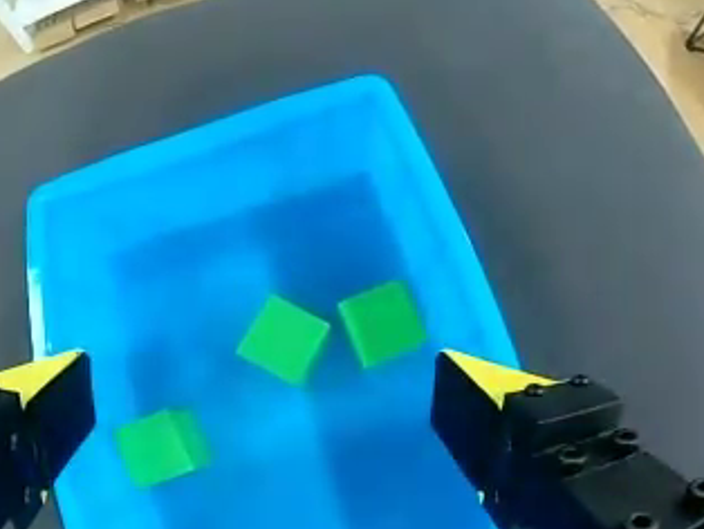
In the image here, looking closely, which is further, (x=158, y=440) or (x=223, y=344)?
(x=223, y=344)

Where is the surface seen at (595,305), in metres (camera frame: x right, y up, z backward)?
(0.130, -0.026, -0.230)

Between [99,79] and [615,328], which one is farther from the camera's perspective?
[99,79]

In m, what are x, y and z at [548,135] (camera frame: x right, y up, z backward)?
(0.119, 0.072, -0.260)

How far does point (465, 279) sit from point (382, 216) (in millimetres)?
88

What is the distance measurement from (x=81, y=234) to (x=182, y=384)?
0.089 m

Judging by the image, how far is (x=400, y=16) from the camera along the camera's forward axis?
0.953ft

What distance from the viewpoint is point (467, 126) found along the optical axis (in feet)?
0.862

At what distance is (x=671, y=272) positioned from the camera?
233 mm

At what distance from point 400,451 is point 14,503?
172 mm

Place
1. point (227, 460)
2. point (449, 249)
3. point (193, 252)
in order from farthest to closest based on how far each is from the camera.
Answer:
point (193, 252)
point (227, 460)
point (449, 249)

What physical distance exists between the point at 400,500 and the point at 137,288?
0.169 meters

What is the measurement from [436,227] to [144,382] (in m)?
0.158

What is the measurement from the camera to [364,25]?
11.37 inches

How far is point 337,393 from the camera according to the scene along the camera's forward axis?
0.216m

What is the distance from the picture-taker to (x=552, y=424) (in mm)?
77

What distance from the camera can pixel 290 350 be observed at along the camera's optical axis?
193 mm

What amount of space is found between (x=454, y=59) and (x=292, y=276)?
17.1cm

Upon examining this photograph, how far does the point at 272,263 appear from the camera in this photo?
0.235 m

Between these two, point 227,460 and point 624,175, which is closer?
point 227,460

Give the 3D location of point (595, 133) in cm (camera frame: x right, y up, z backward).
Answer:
(15.4, 7.5, -26.0)

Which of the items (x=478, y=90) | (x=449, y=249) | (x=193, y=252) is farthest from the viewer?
(x=478, y=90)

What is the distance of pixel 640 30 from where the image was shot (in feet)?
3.800
